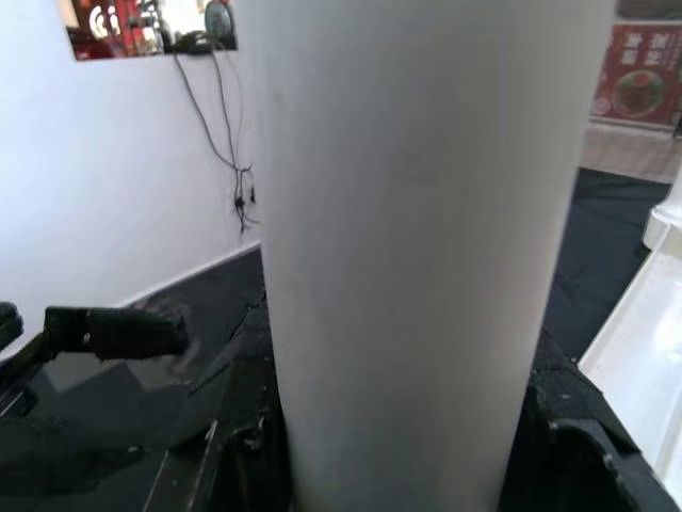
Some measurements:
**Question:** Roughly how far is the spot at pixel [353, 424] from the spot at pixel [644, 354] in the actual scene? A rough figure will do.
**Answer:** 33cm

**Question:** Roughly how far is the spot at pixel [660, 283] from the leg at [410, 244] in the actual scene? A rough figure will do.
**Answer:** 45cm

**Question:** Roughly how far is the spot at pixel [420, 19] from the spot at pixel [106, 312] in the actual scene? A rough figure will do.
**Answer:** 23cm

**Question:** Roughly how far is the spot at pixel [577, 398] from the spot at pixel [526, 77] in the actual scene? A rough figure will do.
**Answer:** 5cm

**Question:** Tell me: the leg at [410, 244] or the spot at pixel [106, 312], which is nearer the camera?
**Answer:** the leg at [410, 244]

